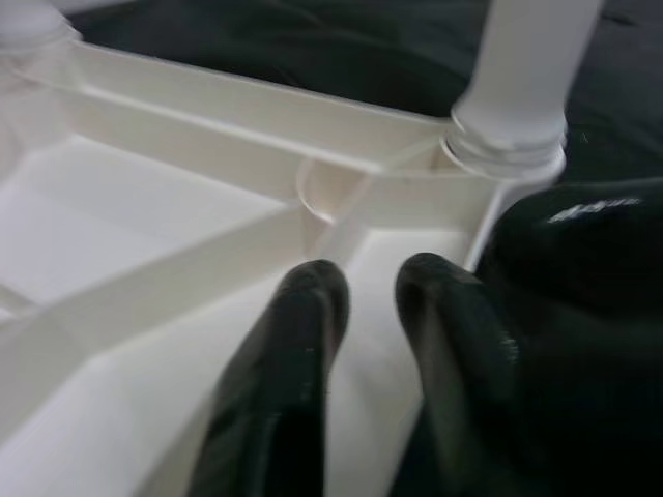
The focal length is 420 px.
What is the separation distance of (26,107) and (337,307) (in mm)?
259

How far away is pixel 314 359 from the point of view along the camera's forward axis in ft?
0.209

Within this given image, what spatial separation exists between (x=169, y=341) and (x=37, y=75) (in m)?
0.201

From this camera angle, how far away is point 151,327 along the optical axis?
158 mm

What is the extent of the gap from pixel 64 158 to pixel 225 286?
0.157 meters

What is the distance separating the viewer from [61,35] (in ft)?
0.840

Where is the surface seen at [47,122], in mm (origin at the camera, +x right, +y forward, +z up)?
(-173, 253, 75)

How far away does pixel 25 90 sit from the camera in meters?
0.246

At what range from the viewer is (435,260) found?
0.091m

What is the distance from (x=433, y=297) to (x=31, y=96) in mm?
277

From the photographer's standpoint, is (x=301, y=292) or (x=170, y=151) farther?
(x=170, y=151)

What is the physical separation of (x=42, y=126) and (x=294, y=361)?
26.9 centimetres

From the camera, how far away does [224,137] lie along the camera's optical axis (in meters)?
0.217

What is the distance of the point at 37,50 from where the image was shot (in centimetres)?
24.8

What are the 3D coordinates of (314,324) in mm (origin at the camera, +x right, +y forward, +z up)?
(-3, 72, -13)

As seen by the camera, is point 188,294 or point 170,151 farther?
point 170,151

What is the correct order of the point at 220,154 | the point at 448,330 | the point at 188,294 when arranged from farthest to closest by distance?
the point at 220,154
the point at 188,294
the point at 448,330

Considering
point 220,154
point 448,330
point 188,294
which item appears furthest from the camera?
point 220,154

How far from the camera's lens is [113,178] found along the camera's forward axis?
0.760 ft

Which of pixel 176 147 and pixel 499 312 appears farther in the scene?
pixel 176 147

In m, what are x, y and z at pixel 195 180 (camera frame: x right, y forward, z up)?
(-0.074, 0.225, 0.036)

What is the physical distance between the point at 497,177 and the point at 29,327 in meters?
0.171

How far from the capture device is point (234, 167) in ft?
0.720
